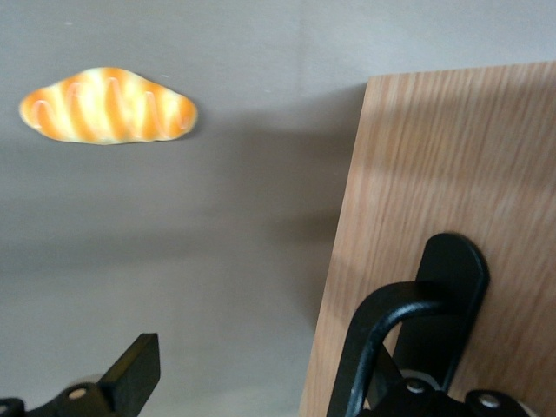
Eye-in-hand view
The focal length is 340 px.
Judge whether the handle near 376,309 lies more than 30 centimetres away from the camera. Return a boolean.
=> false
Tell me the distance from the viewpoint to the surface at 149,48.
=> 29.8 centimetres
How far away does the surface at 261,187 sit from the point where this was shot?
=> 36.8 centimetres
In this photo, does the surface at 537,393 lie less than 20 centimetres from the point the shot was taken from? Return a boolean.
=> true
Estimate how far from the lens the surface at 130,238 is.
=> 35.0 centimetres
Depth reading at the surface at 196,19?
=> 30.0 centimetres
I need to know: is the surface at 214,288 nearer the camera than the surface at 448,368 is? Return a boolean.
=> false
